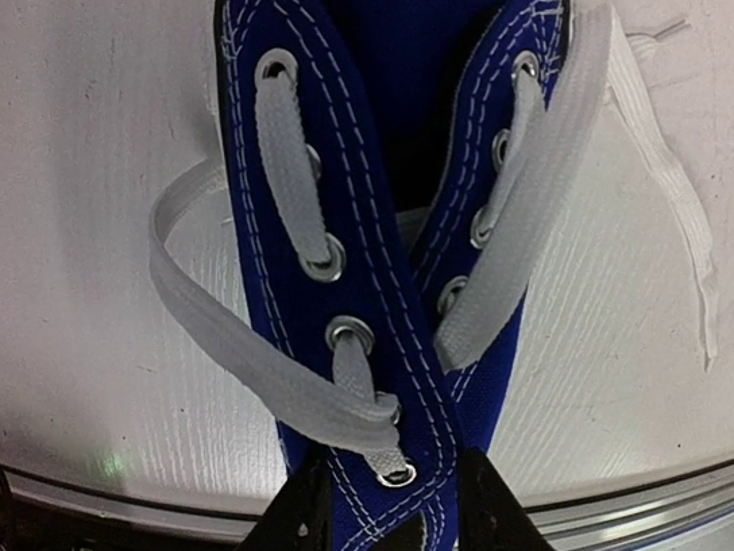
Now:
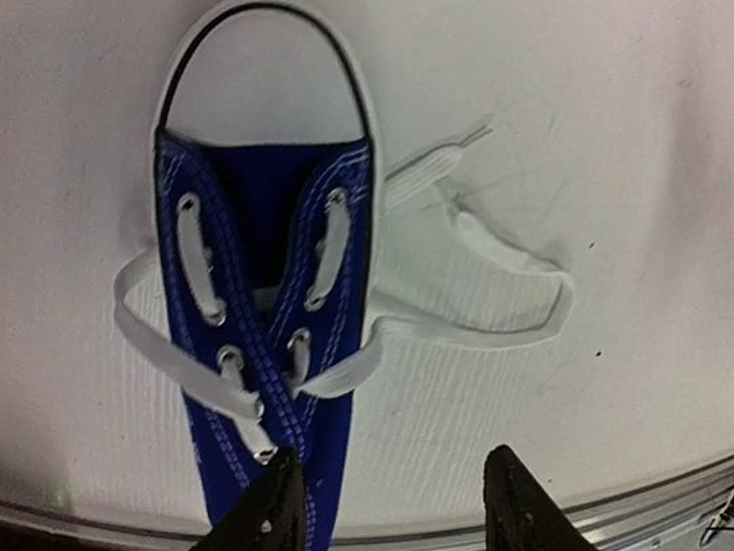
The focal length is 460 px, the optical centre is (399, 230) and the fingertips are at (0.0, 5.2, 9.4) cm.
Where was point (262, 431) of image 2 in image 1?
[398, 451]
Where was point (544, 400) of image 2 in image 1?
[693, 357]
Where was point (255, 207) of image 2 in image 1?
[396, 73]
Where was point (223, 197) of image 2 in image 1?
[340, 54]
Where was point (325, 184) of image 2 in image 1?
[513, 40]
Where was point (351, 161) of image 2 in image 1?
[546, 11]
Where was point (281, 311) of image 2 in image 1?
[431, 248]
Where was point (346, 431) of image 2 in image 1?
[496, 414]
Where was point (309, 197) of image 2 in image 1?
[488, 60]
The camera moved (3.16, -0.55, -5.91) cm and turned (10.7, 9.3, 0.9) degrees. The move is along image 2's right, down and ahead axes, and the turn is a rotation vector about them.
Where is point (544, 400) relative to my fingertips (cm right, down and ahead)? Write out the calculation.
Same point in image 1: (693, 357)
Lens distortion: too large to triangulate
Depth by eye ≈ 26.1 cm
Right of the camera ≈ 8.9 cm
Down from the camera ≈ 10.5 cm
Offset = (right, down, depth) - fingertips = (8.9, 10.5, 26.1) - (0.0, 5.2, 9.4) = (8.9, 5.3, 16.7) cm
Between the fingers? no
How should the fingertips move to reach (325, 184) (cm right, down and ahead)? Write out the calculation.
Same point in image 1: (513, 40)
Lens distortion: large, but it has little effect on this depth
Without the rotation = (513, 40) rotated by (-10.7, -9.3, -0.9) degrees = (430, 137)
Parallax in x = 430 - 325 = 105 px
Pixels from centre = 430 - 399 = 31 px
Depth = (focal length × move right - pixels from centre × move ahead) / parallax = (460 × 3.16 - 31 × (-5.91)) / 105 = (1453.6 - (-183.21)) / 105 = 1636.81 / 105 = 15.6 cm
Right of the camera = (x - centre x) × depth / focal length = (325 - 399) × 15.6 / 460 = -2.5 cm
Down from the camera = (y - centre y) × depth / focal length = (184 - 230) × 15.6 / 460 = -1.6 cm
Offset = (right, down, depth) - fingertips = (-2.5, -1.6, 15.6) - (0.0, 5.2, 9.4) = (-2.5, -6.8, 6.2) cm
Between the fingers? no
